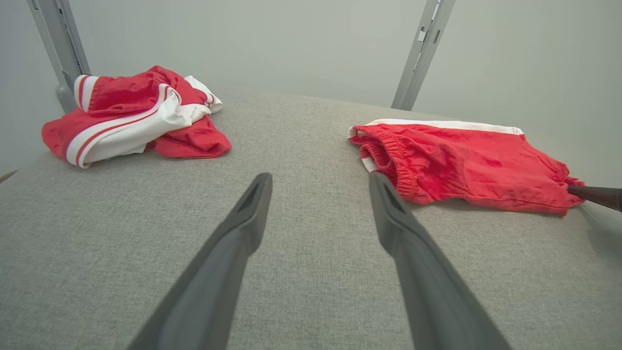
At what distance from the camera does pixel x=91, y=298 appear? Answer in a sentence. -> The depth at pixel x=91, y=298 is 16.1 cm.
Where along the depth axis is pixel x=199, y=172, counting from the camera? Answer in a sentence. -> In camera coordinates, pixel x=199, y=172 has a depth of 25.6 cm.
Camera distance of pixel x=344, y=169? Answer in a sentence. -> In camera coordinates, pixel x=344, y=169 has a depth of 28.8 cm.
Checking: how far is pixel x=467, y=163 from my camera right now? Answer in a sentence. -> The range from the camera to pixel x=467, y=163 is 25.7 cm.
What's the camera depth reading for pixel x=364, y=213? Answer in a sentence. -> In camera coordinates, pixel x=364, y=213 has a depth of 24.1 cm.
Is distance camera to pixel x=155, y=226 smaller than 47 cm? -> yep
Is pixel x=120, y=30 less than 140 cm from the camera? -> yep
